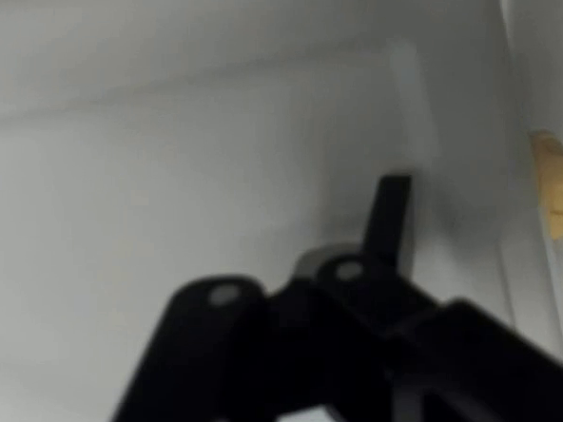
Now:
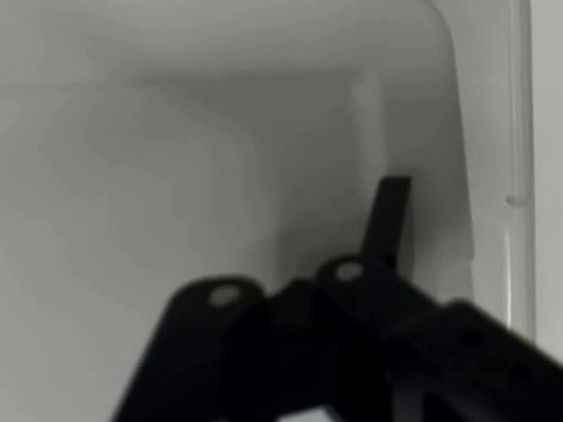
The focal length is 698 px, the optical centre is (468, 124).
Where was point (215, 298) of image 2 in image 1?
on the gripper
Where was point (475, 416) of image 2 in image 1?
on the gripper
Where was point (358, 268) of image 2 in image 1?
on the gripper
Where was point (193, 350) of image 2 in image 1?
on the gripper
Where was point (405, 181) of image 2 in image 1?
on the gripper
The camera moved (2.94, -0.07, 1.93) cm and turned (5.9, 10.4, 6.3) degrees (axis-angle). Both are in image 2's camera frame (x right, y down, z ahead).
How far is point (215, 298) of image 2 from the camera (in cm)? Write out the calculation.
Match in image 1: it moves with the camera, so can't triangulate
Estimated depth ≈ 10.5 cm
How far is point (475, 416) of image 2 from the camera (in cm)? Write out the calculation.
Match in image 1: it moves with the camera, so can't triangulate
Estimated depth ≈ 8.2 cm
